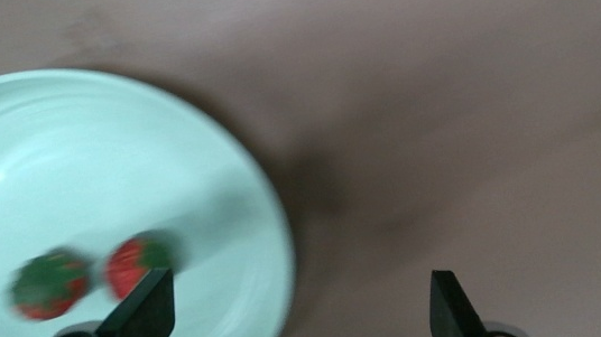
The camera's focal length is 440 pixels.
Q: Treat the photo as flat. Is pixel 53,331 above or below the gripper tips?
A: below
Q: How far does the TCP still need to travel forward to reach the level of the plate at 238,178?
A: roughly 5.5 centimeters
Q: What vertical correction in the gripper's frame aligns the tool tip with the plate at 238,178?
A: 2.6 centimeters up
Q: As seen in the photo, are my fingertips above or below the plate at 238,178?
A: below
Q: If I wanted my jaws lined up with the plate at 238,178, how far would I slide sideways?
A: 3.6 centimeters left
